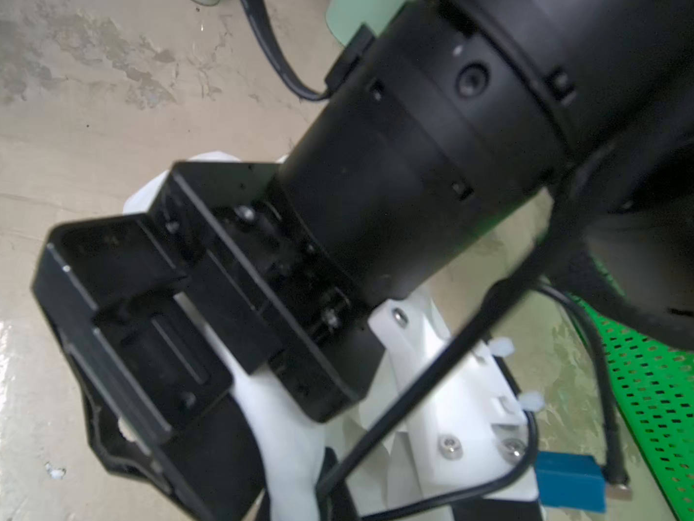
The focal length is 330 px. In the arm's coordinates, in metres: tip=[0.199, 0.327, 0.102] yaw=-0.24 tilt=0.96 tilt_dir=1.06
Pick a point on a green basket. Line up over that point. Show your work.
Green basket: pixel (673, 424)
Where the gripper would land: (241, 460)
Offset right in the image ≈ 0.353 m
Offset up in the image ≈ 0.026 m
Image right, in the arm's axes = (cos(yaw), sin(yaw)) = (cos(-0.24), sin(-0.24)) = (0.971, -0.238)
Image up, in the arm's axes = (-sin(yaw), cos(yaw)) = (0.238, 0.971)
Move = offset right * image right + offset up * image up = 0.353 * (0.971, -0.238) + 0.026 * (0.238, 0.971) = (0.349, -0.059) m
New position = tip + move = (0.199, 0.327) + (0.349, -0.059) = (0.548, 0.268) m
Length of the move = sqrt(0.349^2 + (-0.059)^2) = 0.354 m
Lined up before moving (within 0.02 m)? 0.354 >= 0.02, so no
